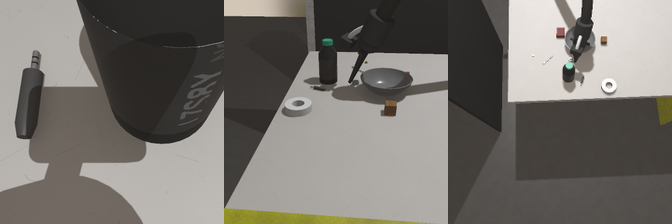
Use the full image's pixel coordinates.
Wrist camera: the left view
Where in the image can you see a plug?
[29,99]

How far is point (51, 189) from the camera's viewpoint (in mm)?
125

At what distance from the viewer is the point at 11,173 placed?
0.130m

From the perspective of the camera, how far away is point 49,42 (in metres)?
0.160

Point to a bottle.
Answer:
(170,49)

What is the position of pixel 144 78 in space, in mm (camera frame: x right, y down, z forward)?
(9, -10, 71)

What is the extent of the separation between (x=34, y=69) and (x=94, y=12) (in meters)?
0.089

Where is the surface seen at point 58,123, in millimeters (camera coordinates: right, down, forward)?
(-27, 6, 138)

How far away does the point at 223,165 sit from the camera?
0.385ft

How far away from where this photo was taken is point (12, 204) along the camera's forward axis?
0.408 feet

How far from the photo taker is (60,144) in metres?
0.133

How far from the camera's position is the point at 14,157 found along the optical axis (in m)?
0.133

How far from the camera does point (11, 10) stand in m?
0.174
